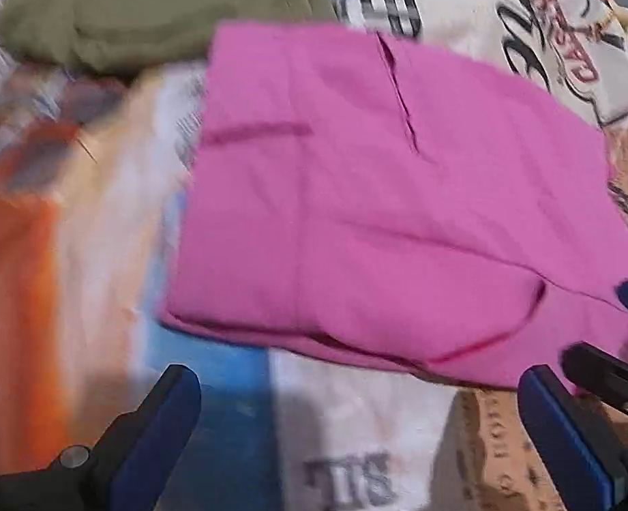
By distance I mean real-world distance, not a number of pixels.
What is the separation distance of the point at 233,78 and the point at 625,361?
253 millimetres

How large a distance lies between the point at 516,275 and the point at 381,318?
69 millimetres

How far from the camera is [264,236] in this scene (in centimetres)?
14.3

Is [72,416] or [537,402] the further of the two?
[72,416]

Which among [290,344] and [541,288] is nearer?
[290,344]

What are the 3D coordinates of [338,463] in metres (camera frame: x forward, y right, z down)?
(0.121, 0.007, 0.066)

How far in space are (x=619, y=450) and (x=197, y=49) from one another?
0.296 m

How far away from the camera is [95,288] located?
0.154 m

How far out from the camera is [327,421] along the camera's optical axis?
0.128m

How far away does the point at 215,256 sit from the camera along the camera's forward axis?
0.456 ft

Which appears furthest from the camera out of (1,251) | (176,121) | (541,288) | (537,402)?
(176,121)

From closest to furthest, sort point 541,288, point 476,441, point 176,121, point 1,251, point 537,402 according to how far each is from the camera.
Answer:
point 537,402 < point 476,441 < point 541,288 < point 1,251 < point 176,121

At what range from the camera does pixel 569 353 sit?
14.7 cm

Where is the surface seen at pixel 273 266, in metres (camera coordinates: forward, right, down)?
(0.137, -0.013, 0.004)

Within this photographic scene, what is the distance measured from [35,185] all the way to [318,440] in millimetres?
223

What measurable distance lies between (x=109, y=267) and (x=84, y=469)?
10.6 cm

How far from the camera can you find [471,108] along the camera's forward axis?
0.210m

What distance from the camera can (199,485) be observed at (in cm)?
11.5

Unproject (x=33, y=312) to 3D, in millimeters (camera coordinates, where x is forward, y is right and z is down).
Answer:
(170, -137, 27)

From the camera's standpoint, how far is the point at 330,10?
25.4 cm

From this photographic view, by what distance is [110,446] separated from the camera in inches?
2.93

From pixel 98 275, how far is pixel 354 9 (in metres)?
0.234

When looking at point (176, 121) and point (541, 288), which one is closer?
point (541, 288)
